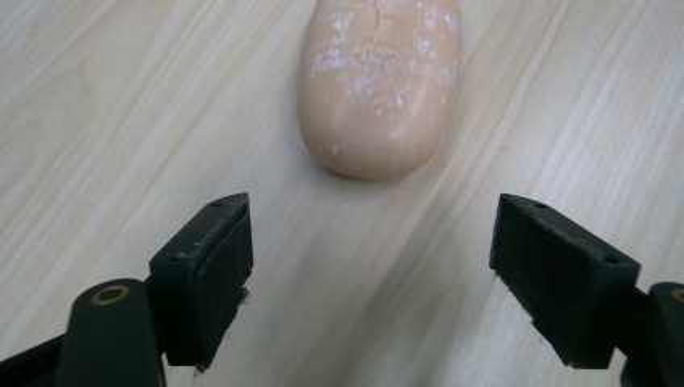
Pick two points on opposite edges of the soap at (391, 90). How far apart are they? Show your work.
Real size ≈ 5.4 cm
Opposite edges: (299, 90), (454, 90)
Size in the image = 454 − 299 = 155 px
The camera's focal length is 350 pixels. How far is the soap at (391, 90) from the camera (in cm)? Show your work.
Distance = focal length × real size ÷ size in the image = 350 × 5.4 ÷ 155 = 12.2 cm
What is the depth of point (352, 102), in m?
0.116
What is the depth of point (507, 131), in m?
0.139
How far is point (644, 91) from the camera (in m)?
0.140
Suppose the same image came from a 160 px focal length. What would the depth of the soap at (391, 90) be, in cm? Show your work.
Distance = focal length × real size ÷ size in the image = 160 × 5.4 ÷ 155 = 5.6 cm
